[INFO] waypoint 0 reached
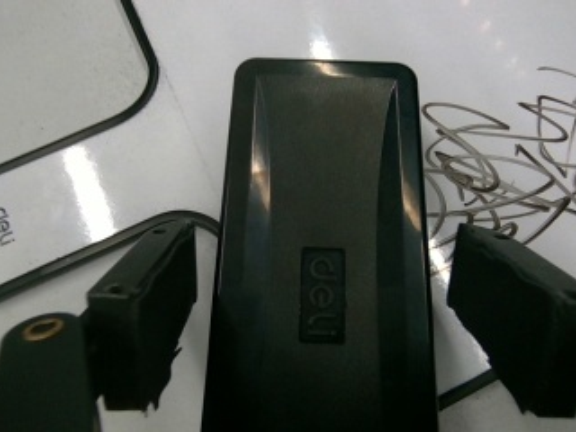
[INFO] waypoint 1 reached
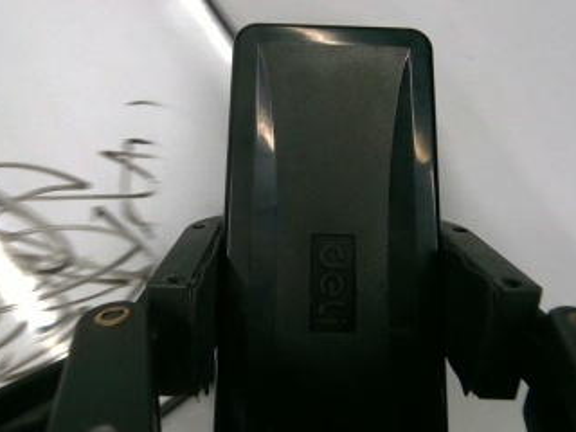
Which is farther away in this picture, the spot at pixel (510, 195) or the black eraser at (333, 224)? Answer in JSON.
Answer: {"estimate": "spot at pixel (510, 195)"}
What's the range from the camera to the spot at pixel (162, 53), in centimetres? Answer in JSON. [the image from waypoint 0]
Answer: {"estimate_cm": 14}
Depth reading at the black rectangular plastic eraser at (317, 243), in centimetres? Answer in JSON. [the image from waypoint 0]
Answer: {"estimate_cm": 9}
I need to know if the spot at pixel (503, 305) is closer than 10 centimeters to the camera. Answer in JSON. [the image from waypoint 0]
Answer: {"estimate": true}
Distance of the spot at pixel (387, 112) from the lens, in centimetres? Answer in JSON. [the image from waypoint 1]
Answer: {"estimate_cm": 8}
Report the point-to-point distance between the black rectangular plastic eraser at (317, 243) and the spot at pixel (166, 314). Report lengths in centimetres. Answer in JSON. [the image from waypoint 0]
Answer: {"estimate_cm": 4}
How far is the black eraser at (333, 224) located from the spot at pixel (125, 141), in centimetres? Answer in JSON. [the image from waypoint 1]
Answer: {"estimate_cm": 7}
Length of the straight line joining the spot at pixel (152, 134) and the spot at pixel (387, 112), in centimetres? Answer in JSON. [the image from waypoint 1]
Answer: {"estimate_cm": 7}
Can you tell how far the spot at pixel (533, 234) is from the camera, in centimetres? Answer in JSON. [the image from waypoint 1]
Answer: {"estimate_cm": 14}
